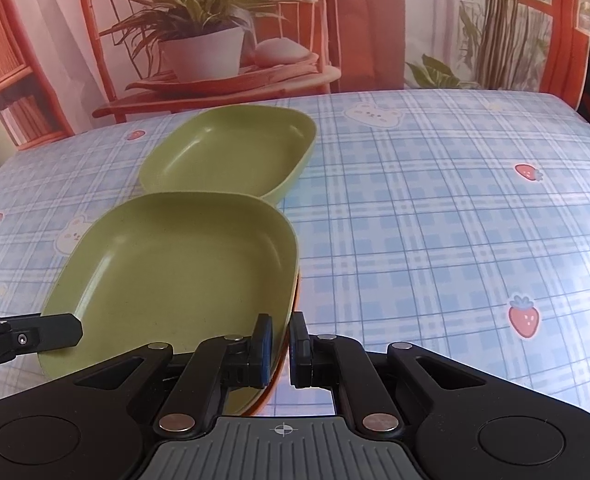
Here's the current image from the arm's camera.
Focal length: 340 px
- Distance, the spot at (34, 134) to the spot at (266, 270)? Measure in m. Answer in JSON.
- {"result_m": 0.729}
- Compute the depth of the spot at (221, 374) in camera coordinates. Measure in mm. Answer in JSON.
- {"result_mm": 79}
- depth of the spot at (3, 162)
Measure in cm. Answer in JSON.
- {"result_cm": 98.3}
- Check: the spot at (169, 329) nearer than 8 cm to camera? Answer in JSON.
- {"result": false}
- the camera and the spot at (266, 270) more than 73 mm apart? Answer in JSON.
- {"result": true}
